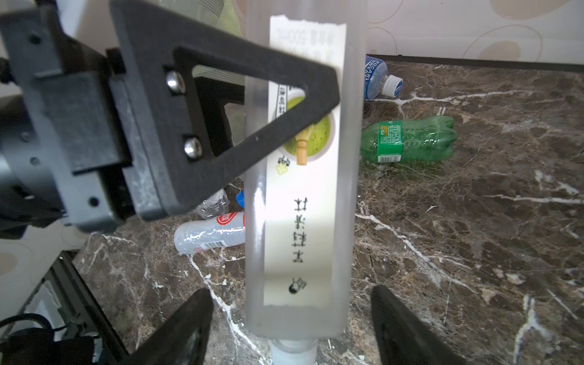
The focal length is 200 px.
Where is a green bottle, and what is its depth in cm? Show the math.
Position in the image: (394, 141)
Endpoints: (408, 120), (409, 160)
Span in the image = √((409 − 408)² + (160 − 120)²) = 40 px
True span ≈ 5.6 cm
Distance = focal length × true span / span in the image = 200 × 5.6 / 40 = 28.0 cm
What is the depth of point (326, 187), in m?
0.10
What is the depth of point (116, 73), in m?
0.08
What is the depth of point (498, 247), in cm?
25.9
